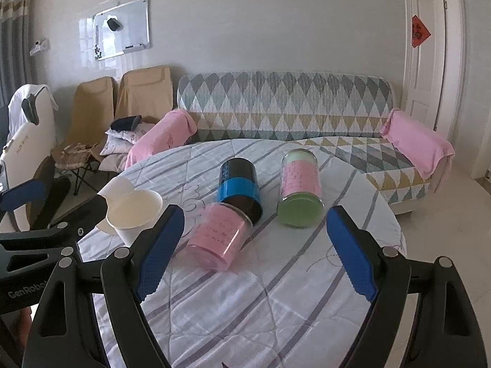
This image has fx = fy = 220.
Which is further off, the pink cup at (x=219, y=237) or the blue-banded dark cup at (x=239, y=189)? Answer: The blue-banded dark cup
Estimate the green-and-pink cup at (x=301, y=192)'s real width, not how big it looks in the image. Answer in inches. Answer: 2.3 in
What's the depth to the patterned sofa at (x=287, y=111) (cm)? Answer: 136.9 cm
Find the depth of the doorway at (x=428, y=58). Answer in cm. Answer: 172.9 cm
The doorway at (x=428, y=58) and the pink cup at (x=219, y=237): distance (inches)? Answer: 109.7 in
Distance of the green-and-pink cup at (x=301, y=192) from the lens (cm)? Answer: 27.1 cm
